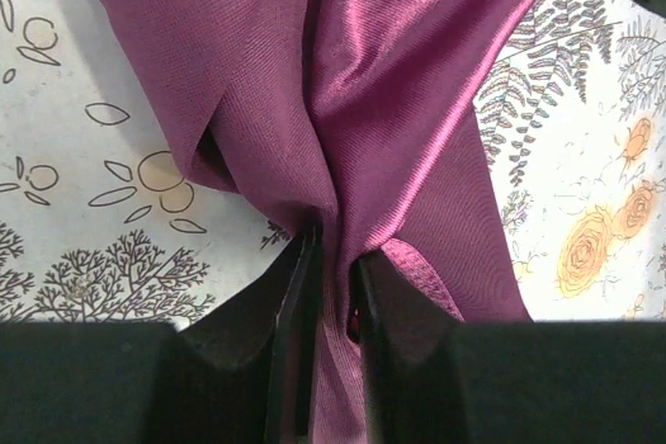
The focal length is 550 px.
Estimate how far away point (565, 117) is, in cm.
20.8
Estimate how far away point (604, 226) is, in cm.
24.8
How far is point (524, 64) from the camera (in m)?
0.186
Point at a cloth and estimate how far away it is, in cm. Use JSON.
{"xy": [310, 67], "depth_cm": 12.1}
